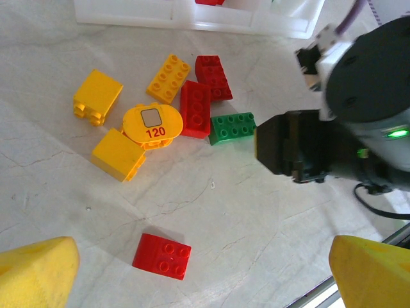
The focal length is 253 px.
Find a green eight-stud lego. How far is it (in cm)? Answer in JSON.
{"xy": [233, 126], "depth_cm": 31.0}
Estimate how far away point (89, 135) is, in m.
0.255
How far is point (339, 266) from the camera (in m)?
0.087
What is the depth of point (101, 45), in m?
0.288
